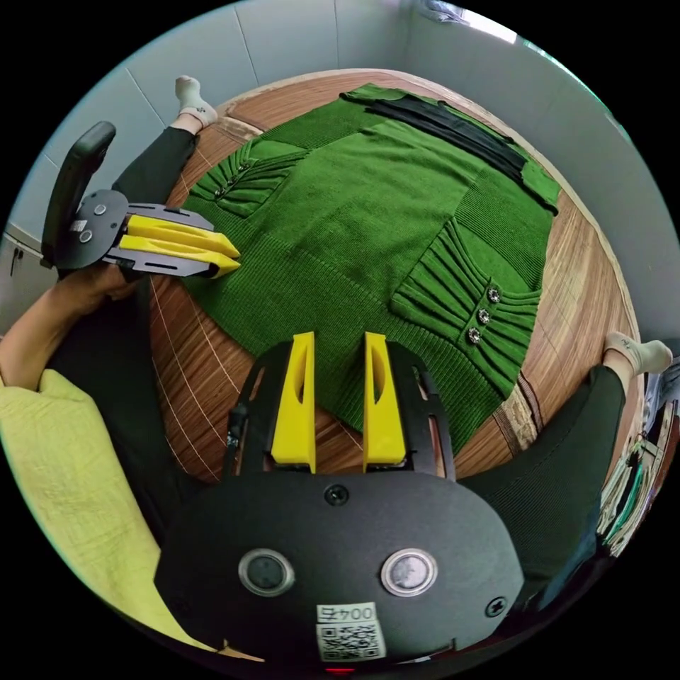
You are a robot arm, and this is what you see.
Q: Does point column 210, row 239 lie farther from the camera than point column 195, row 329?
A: no
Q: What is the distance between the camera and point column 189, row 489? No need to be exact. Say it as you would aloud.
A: six inches
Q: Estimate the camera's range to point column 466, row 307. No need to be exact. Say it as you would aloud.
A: seven inches
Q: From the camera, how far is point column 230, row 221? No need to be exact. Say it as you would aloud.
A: eight inches
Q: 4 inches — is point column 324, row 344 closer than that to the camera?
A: no
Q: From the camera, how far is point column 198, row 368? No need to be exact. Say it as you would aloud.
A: eight inches
